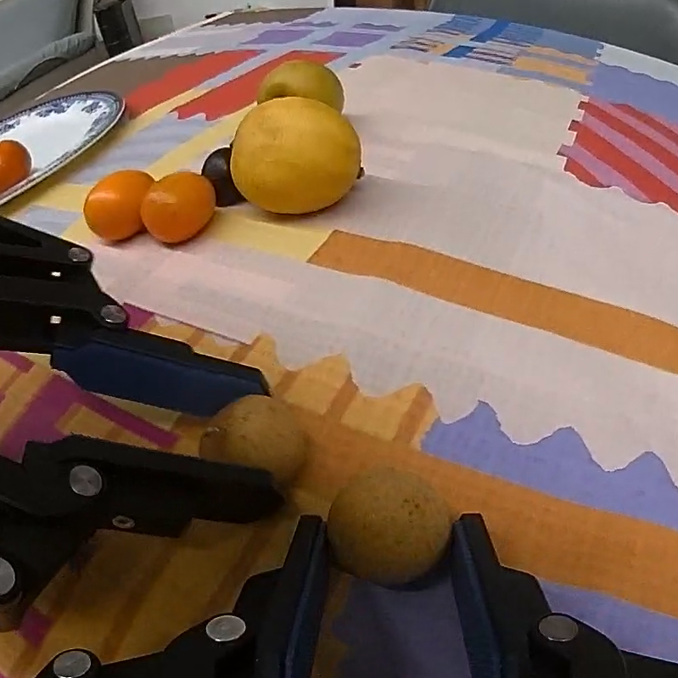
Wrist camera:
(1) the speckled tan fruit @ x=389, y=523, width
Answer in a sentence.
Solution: To fit around the speckled tan fruit @ x=389, y=523, the fingers should spread 2.6 centimeters.
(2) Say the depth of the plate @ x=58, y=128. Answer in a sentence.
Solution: The depth of the plate @ x=58, y=128 is 31.5 centimeters.
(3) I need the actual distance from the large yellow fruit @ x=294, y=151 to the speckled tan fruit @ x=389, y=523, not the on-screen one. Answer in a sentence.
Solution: The distance separating the large yellow fruit @ x=294, y=151 and the speckled tan fruit @ x=389, y=523 is roughly 14.7 centimeters.
